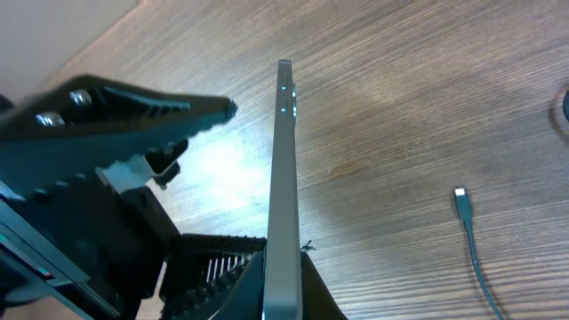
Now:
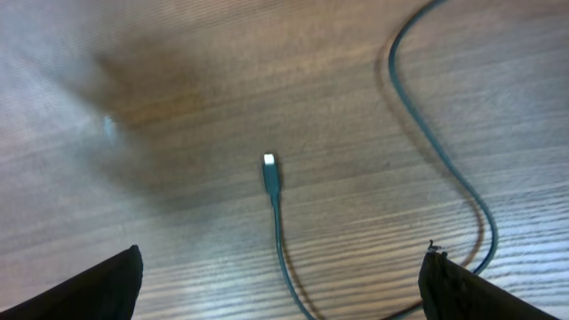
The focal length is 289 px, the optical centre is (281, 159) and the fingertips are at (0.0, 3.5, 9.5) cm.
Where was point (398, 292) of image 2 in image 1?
out of view
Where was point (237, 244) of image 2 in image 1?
[434, 263]
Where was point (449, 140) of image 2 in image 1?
out of view
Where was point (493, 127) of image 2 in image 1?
out of view
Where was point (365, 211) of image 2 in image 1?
[560, 234]
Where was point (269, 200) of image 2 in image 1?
[462, 225]
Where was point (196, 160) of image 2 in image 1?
[397, 195]
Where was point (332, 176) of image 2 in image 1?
[520, 204]
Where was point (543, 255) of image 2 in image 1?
out of view
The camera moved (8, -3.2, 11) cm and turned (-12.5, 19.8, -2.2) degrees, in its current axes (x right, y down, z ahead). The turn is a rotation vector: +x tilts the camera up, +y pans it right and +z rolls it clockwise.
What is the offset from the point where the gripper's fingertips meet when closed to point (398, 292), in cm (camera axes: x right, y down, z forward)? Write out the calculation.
In image 1: out of view, so can't triangulate
Depth ≈ 23.9 cm
Right of the camera ≈ 9.8 cm
Down from the camera ≈ 11.1 cm
From the fingertips = (right, down, depth) - fingertips = (9.8, 11.1, 23.9) - (0.0, 3.5, 9.5) = (9.8, 7.6, 14.4) cm
Would the fingertips close on that exact spot? no
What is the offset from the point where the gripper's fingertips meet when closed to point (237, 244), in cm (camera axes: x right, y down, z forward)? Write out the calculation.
In image 1: (434, 263)
Lens distortion: small
With the camera's turn undone = (434, 263) rotated by (12.5, -19.8, 2.2) degrees = (315, 192)
Parallax in x = 315 - 237 = 78 px
Pixels from centre = 315 - 281 = 34 px
Depth = (focal length · move right - pixels from centre · move ahead) / parallax = (289 · 8 - 34 · 11) / 78 = (2312 - 374) / 78 = 1938 / 78 = 24.8 cm
Right of the camera = (x - centre x) · depth / focal length = (237 - 281) · 24.8 / 289 = -3.8 cm
Down from the camera = (y - centre y) · depth / focal length = (244 - 159) · 24.8 / 289 = 7.3 cm
From the fingertips = (right, down, depth) - fingertips = (-3.8, 7.3, 24.8) - (0.0, 3.5, 9.5) = (-3.8, 3.8, 15.3) cm
Would the fingertips close on that exact spot? no
